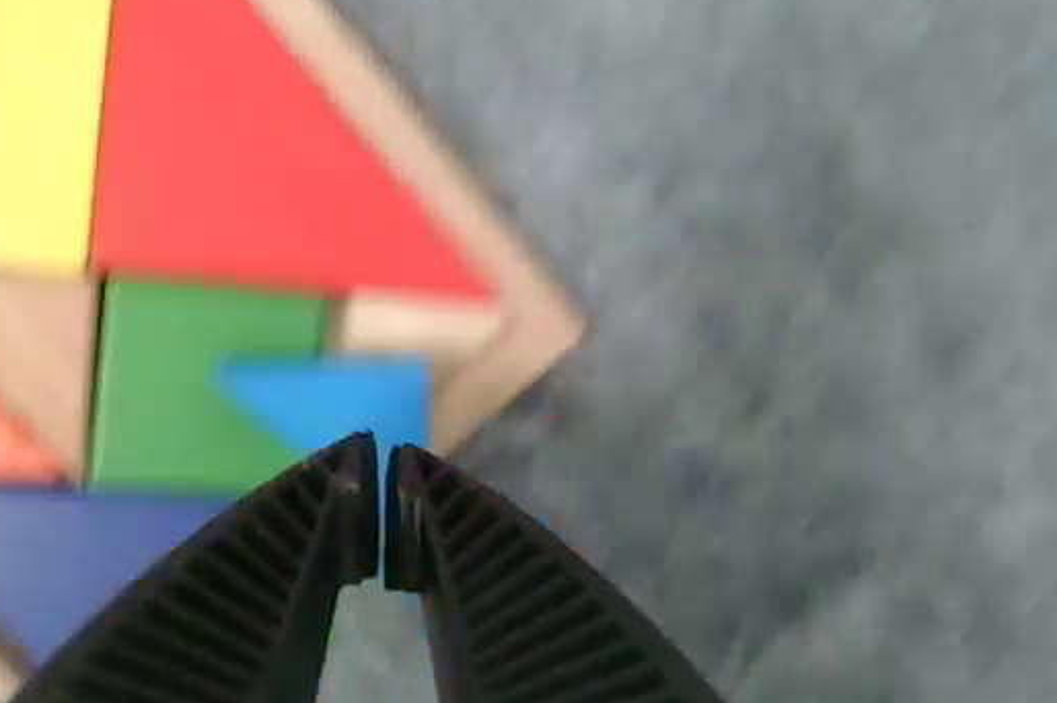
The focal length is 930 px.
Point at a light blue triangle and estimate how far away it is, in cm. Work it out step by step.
Pixel: (330, 401)
Endpoints: (237, 410), (426, 410)
Size in pixels = 426 - 237 = 189 px
Actual size: about 3.1 cm
Distance from the camera = focal length * actual size / size in pixels = 930 * 3.1 / 189 = 15.3 cm
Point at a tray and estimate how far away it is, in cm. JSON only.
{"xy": [416, 159], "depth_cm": 16.5}
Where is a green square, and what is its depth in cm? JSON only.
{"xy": [169, 381], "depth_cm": 15.3}
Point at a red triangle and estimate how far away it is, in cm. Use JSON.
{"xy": [219, 155], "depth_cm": 15.8}
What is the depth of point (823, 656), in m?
0.186
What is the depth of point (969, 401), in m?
0.191
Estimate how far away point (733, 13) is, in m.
0.182
